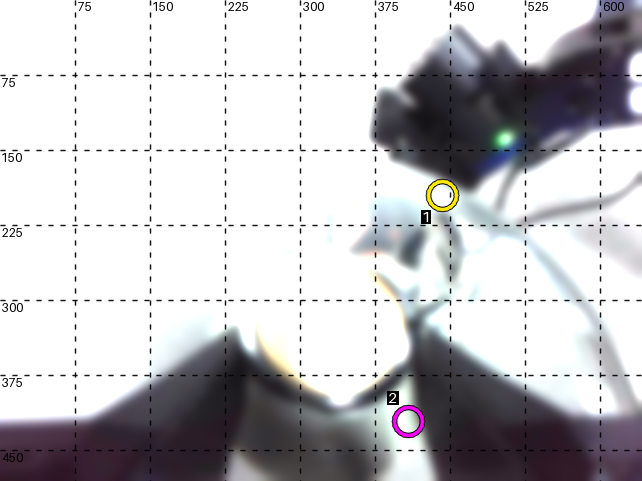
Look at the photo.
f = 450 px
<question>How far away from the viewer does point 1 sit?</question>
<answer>About 20.8 cm</answer>
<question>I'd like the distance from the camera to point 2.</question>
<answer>About 12.1 cm</answer>
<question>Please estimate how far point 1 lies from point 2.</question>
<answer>About 11.5 cm</answer>
